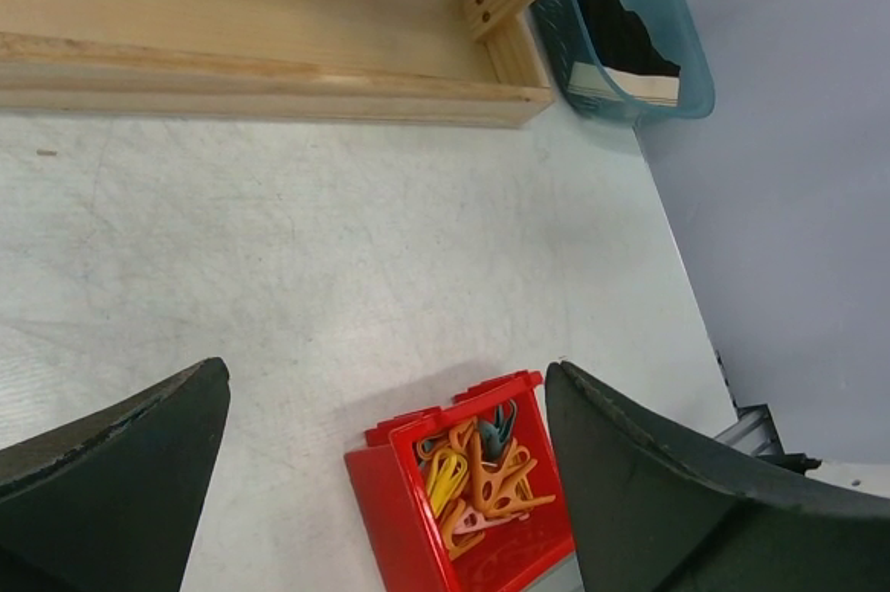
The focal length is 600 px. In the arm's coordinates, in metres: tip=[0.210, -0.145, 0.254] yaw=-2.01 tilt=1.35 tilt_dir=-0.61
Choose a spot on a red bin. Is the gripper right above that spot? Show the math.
Red bin: pixel (475, 585)
Going straight down, the gripper lands at: (136, 468)
Offset right in the picture ≈ 0.196 m
Offset up in the picture ≈ -0.057 m
Picture right, in the arm's axes = (cos(yaw), sin(yaw)) = (cos(-2.01), sin(-2.01)) = (-0.425, -0.905)
Picture up, in the arm's axes = (-sin(yaw), cos(yaw)) = (0.905, -0.425)
Move = offset right × picture right + offset up × picture up = 0.196 × (-0.425, -0.905) + (-0.057) × (0.905, -0.425) = (-0.135, -0.153) m
Goal = tip + move = (0.210, -0.145) + (-0.135, -0.153) = (0.075, -0.298) m
Distance to move = √((-0.135)² + (-0.153)²) = 0.204 m
Lined up (within 0.02 m)? 0.204 ≥ 0.02, so no
